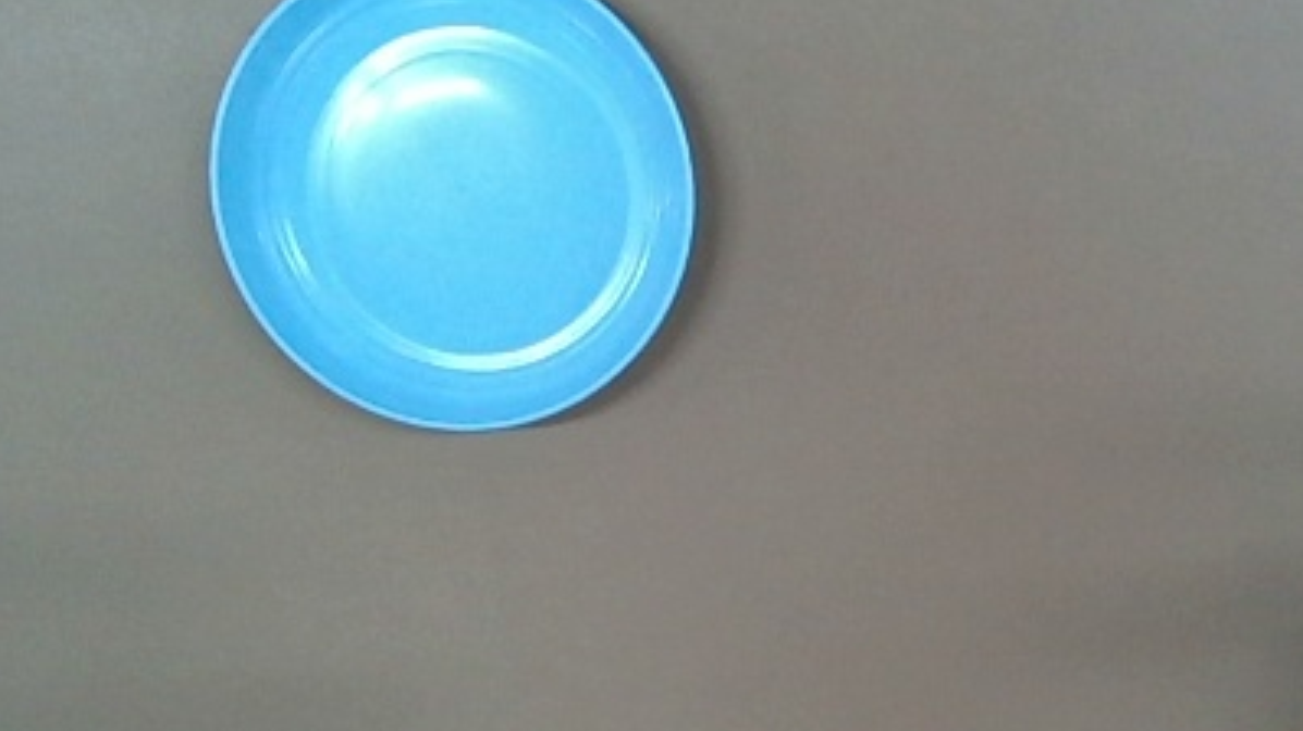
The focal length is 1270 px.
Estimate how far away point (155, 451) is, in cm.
56.8
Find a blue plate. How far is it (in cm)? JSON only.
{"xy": [452, 181], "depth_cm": 54.1}
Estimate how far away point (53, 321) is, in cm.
55.4
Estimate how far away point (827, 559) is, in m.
0.58
